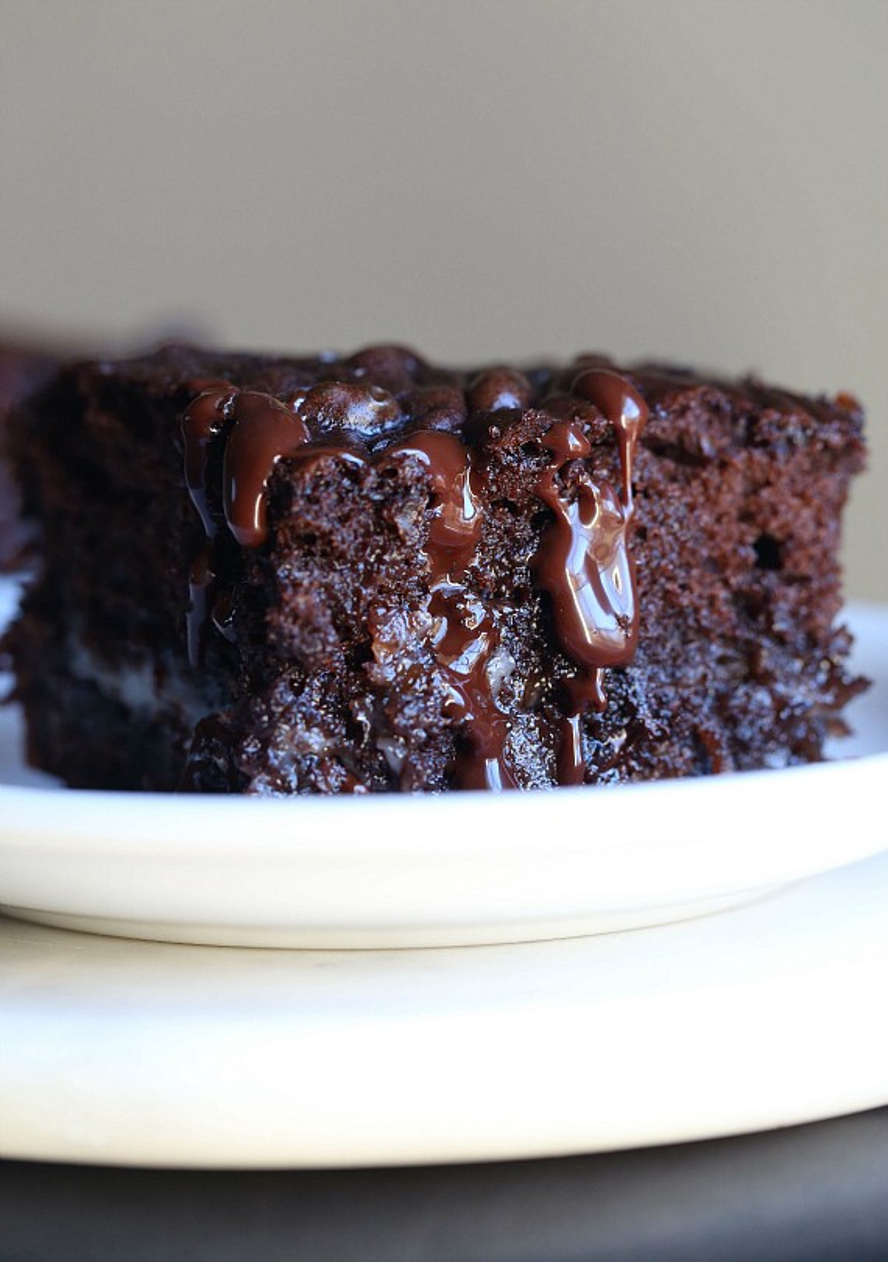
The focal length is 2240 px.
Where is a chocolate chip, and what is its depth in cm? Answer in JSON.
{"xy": [349, 408], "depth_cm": 23.5}
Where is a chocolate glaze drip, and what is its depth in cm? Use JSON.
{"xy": [589, 552], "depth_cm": 24.0}
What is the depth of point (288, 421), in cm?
22.9
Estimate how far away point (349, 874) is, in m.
0.198
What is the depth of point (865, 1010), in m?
0.203
